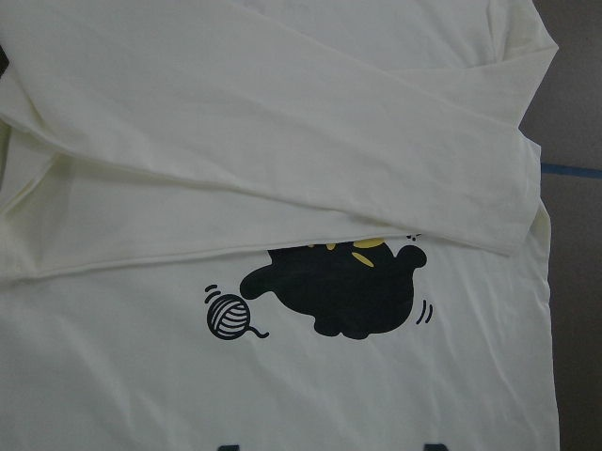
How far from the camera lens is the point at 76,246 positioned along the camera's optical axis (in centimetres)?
27.2

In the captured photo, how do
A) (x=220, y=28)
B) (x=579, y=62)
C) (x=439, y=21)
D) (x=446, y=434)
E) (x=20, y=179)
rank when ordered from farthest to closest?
(x=579, y=62), (x=439, y=21), (x=446, y=434), (x=220, y=28), (x=20, y=179)

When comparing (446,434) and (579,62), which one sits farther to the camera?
(579,62)

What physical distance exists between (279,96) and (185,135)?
8.1 cm

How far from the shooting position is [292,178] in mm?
334

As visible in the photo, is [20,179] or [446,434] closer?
[20,179]

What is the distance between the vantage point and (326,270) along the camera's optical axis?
34.1 centimetres

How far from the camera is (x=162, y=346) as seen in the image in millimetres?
288

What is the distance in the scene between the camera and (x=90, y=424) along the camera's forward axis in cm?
26.9

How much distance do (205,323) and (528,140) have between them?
350mm

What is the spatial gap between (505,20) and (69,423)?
522 mm

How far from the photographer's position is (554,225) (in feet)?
1.49

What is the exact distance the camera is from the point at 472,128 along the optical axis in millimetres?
406

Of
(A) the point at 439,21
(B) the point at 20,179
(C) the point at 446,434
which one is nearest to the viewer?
(B) the point at 20,179

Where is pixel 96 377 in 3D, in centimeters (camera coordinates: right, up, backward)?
(-12.7, -9.3, -27.1)

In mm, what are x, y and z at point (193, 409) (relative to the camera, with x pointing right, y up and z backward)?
(-72, -121, -291)

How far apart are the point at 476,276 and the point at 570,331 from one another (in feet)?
0.46

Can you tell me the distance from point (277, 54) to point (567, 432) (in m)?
0.45

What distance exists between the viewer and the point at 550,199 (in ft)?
1.49

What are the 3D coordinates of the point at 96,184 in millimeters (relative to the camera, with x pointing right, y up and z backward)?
(-132, 28, -281)

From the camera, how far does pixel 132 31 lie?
0.30 m

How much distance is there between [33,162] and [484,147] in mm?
364

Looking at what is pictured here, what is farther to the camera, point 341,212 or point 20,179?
point 341,212
